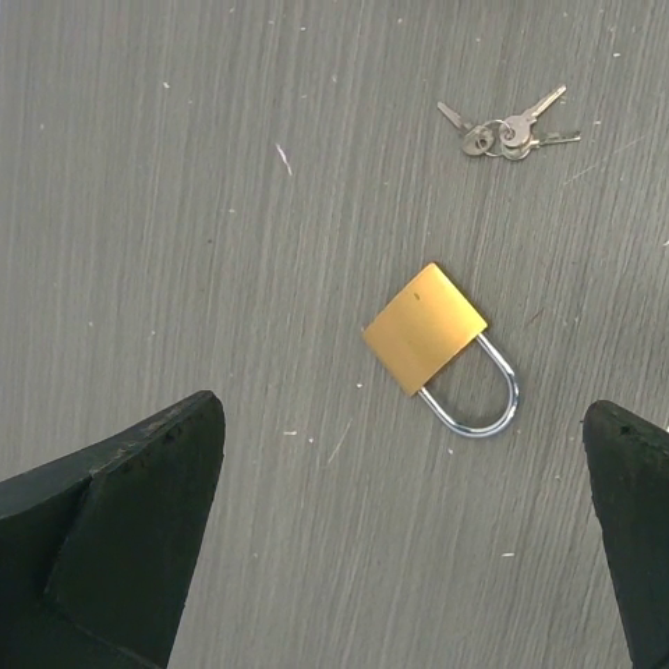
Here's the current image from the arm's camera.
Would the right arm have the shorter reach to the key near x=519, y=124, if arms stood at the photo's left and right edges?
Yes.
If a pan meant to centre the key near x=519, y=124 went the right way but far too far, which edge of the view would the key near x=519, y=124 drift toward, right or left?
Left.
